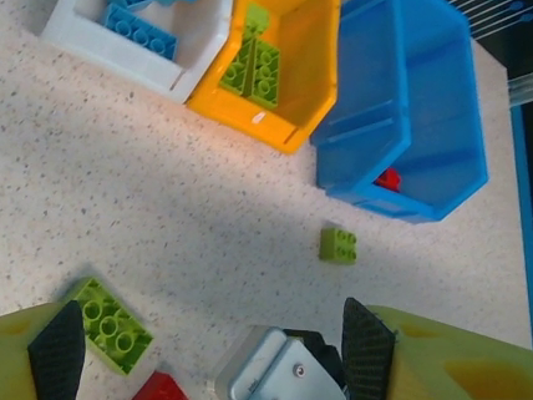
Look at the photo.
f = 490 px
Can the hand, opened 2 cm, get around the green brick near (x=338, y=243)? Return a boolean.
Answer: False
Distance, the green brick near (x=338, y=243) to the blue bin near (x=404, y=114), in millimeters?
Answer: It comes to 141 mm.
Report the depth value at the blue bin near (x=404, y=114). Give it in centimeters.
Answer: 43 cm from the camera.
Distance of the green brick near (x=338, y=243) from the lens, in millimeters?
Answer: Somewhere near 479 mm.
